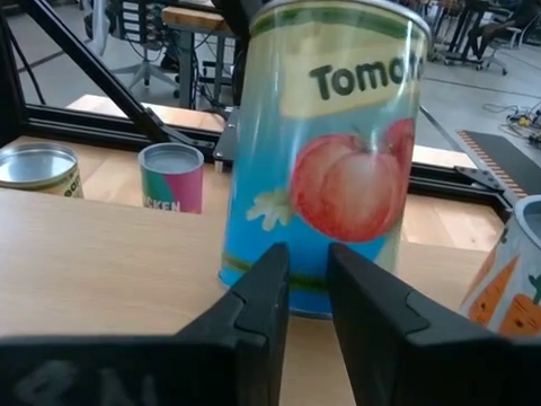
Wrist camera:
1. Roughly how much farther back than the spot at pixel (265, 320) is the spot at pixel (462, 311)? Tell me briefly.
Approximately 0.096 metres.
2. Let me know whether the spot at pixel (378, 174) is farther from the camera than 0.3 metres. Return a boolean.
false
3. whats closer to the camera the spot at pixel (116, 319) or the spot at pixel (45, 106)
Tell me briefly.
Going with the spot at pixel (116, 319).
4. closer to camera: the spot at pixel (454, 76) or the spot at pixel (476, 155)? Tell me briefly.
The spot at pixel (476, 155) is the nearer one.
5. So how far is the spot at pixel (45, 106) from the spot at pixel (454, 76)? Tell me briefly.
Approximately 5.580 metres.
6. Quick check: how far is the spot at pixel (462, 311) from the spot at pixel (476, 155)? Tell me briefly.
My estimate is 3.314 metres.
